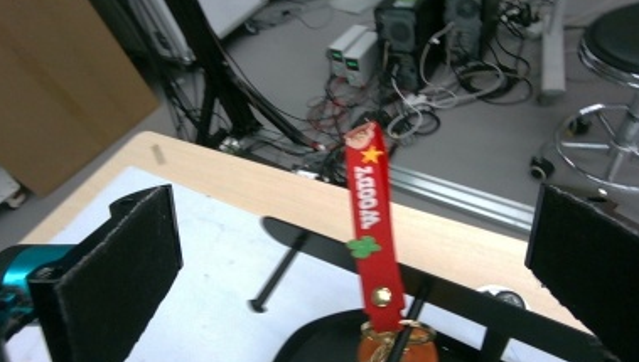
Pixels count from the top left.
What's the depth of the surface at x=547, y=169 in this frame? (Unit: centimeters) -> roughly 110 cm
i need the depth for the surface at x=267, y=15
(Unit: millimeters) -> roughly 2451 mm
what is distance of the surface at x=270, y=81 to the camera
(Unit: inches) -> roughly 75 in
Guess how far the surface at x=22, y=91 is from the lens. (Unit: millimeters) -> roughly 1477 mm
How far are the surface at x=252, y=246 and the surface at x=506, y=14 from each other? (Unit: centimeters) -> roughly 177 cm
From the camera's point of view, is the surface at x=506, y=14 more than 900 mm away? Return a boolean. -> true
